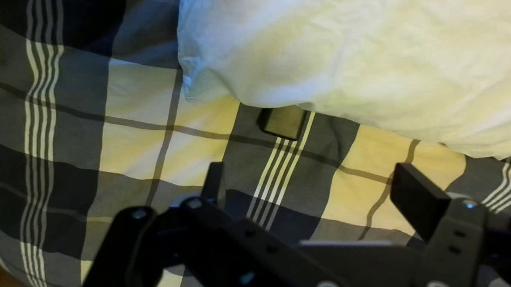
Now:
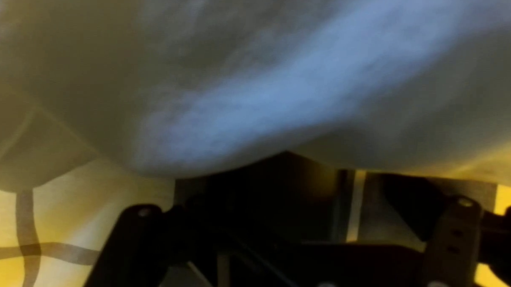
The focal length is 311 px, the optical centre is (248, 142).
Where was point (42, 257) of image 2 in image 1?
[174, 131]
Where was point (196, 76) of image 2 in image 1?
[275, 83]
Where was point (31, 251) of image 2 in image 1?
[169, 128]
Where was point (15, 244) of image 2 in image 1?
[165, 124]
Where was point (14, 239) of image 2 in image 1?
[164, 121]
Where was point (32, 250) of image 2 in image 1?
[170, 127]
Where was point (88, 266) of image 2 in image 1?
[195, 137]
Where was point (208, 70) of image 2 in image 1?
[279, 83]
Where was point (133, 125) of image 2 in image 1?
[254, 92]
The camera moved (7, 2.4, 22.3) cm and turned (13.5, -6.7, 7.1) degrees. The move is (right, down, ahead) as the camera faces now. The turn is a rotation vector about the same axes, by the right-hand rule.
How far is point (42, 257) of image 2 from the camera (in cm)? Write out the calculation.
Match in image 1: (174, 131)
Lens distortion: small
Without the rotation = (174, 131) rotated by (-13.5, 6.7, -7.1) degrees = (214, 212)
Parallax in x = 214 - 42 = 172 px
Pixels from centre = 214 - 248 = -34 px
Depth = (focal length × move right - pixels from centre × move ahead) / parallax = (311 × 7 - (-34) × 22.3) / 172 = (2177 - (-758.2)) / 172 = 2935.2 / 172 = 17.1 cm
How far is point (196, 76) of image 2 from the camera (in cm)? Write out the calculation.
Match in image 1: (275, 83)
Lens distortion: small
Without the rotation = (275, 83) rotated by (-13.5, 6.7, -7.1) degrees = (308, 151)
Parallax in x = 308 - 196 = 112 px
Pixels from centre = 308 - 248 = 60 px
Depth = (focal length × move right - pixels from centre × move ahead) / parallax = (311 × 7 - 60 × 22.3) / 112 = (2177 - 1338) / 112 = 839 / 112 = 7.5 cm
